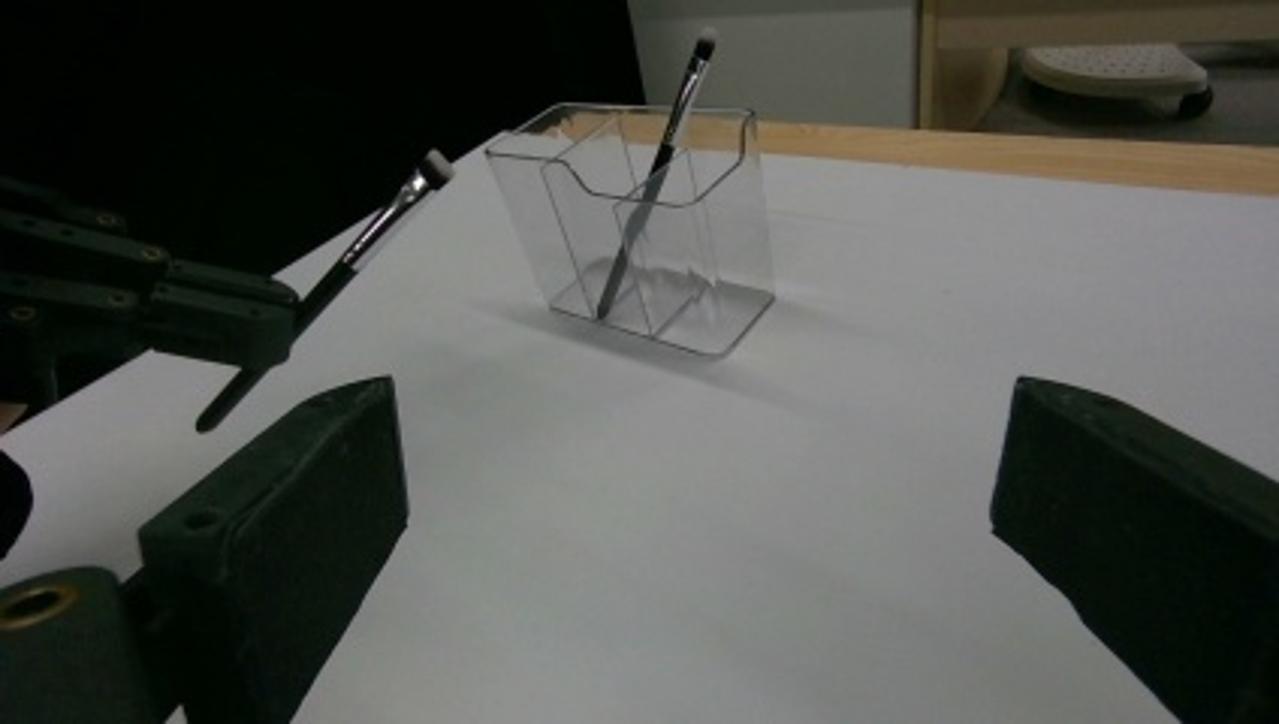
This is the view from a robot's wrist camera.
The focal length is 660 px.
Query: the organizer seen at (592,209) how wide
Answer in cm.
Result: 13.4 cm
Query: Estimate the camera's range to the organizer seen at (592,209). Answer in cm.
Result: 30.3 cm
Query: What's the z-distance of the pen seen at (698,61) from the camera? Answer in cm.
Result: 29.4 cm
